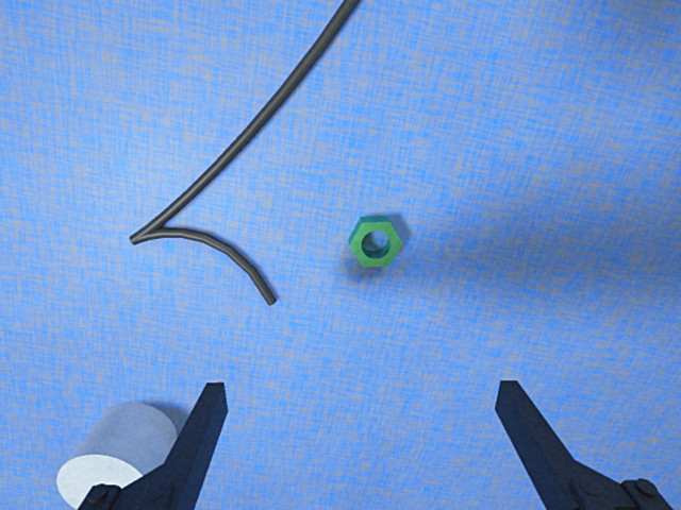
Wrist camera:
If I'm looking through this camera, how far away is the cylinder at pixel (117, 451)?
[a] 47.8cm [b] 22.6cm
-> [b] 22.6cm
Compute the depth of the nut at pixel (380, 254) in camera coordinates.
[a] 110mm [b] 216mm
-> [b] 216mm
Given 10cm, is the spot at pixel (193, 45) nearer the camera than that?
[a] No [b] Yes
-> [a] No
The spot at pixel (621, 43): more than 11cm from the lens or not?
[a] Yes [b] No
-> [a] Yes
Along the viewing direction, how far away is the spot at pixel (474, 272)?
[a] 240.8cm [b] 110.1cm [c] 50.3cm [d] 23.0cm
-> [d] 23.0cm
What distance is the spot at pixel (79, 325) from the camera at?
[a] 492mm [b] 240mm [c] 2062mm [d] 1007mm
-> [b] 240mm
